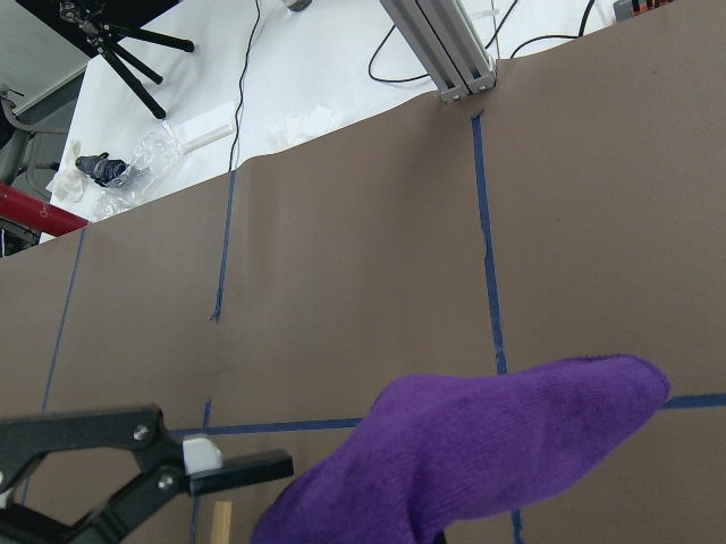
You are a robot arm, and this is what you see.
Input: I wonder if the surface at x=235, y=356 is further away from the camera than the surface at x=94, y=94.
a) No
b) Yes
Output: a) No
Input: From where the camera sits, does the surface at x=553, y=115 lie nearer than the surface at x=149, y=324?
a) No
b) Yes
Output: b) Yes
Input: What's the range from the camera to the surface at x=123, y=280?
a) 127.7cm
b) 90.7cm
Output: b) 90.7cm
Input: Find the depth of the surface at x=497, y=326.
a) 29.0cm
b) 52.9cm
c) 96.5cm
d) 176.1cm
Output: b) 52.9cm
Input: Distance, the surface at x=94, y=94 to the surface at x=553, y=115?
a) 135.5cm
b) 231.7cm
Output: a) 135.5cm
